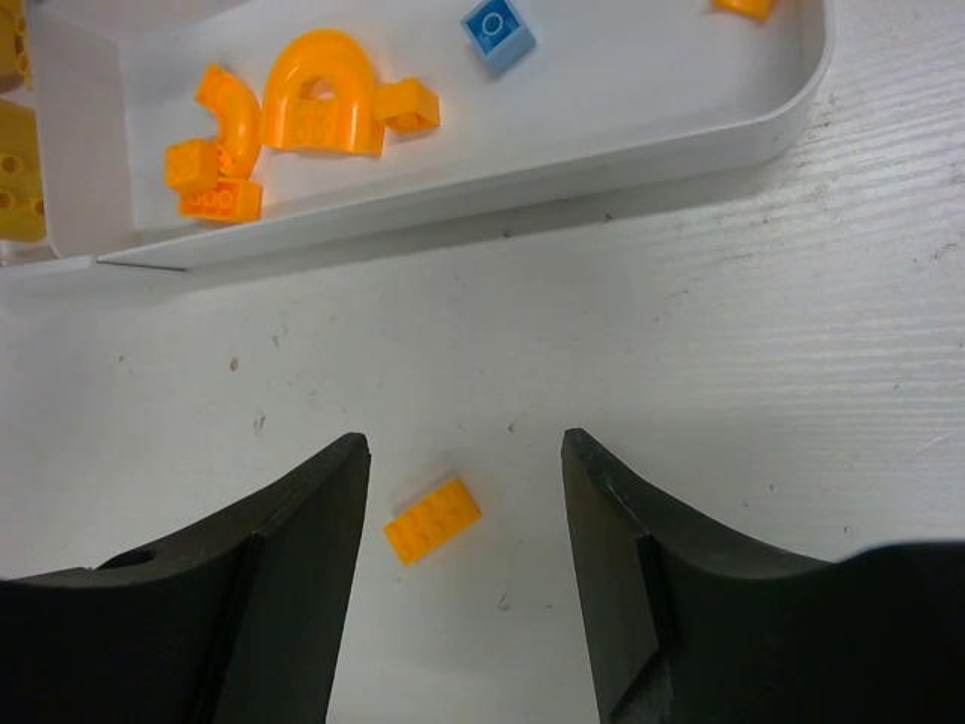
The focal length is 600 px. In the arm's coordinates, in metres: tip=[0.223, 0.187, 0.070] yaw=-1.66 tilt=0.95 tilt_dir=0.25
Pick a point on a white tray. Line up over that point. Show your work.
White tray: pixel (635, 91)
Spot straight below the gripper: (534, 424)
Gap right in the picture ~ 0.035 m
Gap up in the picture ~ 0.100 m
Picture right, in the arm's axes = (cos(yaw), sin(yaw)) = (cos(-1.66), sin(-1.66)) = (-0.089, -0.996)
Picture up, in the arm's axes = (-sin(yaw), cos(yaw)) = (0.996, -0.089)
Move = gap right * picture right + gap up * picture up = 0.035 * (-0.089, -0.996) + 0.100 * (0.996, -0.089) = (0.096, -0.044) m
New position = tip + move = (0.223, 0.187) + (0.096, -0.044) = (0.319, 0.143) m
Distance to move = sqrt(0.096**2 + (-0.044)**2) = 0.106 m
Lined up to begin with (within 0.02 m)? 0.106 >= 0.02, so no
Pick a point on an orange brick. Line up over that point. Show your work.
Orange brick: pixel (447, 512)
Spot straight below the gripper: (534, 424)
Gap right in the picture ~ -0.028 m
Gap up in the picture ~ -0.030 m
Picture right, in the arm's axes = (cos(yaw), sin(yaw)) = (cos(-1.66), sin(-1.66)) = (-0.089, -0.996)
Picture up, in the arm's axes = (-sin(yaw), cos(yaw)) = (0.996, -0.089)
Move = gap right * picture right + gap up * picture up = -0.028 * (-0.089, -0.996) + (-0.030) * (0.996, -0.089) = (-0.027, 0.031) m
New position = tip + move = (0.223, 0.187) + (-0.027, 0.031) = (0.196, 0.218) m
Distance to move = sqrt((-0.027)**2 + 0.031**2) = 0.041 m
Lined up to begin with (within 0.02 m)? 0.041 >= 0.02, so no
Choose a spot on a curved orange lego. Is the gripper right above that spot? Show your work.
Curved orange lego: pixel (340, 124)
Spot straight below the gripper: (534, 424)
Gap right in the picture ~ -0.062 m
Gap up in the picture ~ 0.103 m
Picture right, in the arm's axes = (cos(yaw), sin(yaw)) = (cos(-1.66), sin(-1.66)) = (-0.089, -0.996)
Picture up, in the arm's axes = (-sin(yaw), cos(yaw)) = (0.996, -0.089)
Move = gap right * picture right + gap up * picture up = -0.062 * (-0.089, -0.996) + 0.103 * (0.996, -0.089) = (0.108, 0.053) m
New position = tip + move = (0.223, 0.187) + (0.108, 0.053) = (0.331, 0.240) m
Distance to move = sqrt(0.108**2 + 0.053**2) = 0.120 m
Lined up (within 0.02 m)? 0.120 >= 0.02, so no
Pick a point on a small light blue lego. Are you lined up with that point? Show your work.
Small light blue lego: pixel (501, 36)
Spot straight below the gripper: (534, 424)
Gap right in the picture ~ -0.003 m
Gap up in the picture ~ 0.119 m
Picture right, in the arm's axes = (cos(yaw), sin(yaw)) = (cos(-1.66), sin(-1.66)) = (-0.089, -0.996)
Picture up, in the arm's axes = (-sin(yaw), cos(yaw)) = (0.996, -0.089)
Move = gap right * picture right + gap up * picture up = -0.003 * (-0.089, -0.996) + 0.119 * (0.996, -0.089) = (0.119, -0.008) m
New position = tip + move = (0.223, 0.187) + (0.119, -0.008) = (0.342, 0.179) m
Distance to move = sqrt(0.119**2 + (-0.008)**2) = 0.119 m
Lined up (within 0.02 m)? 0.119 >= 0.02, so no
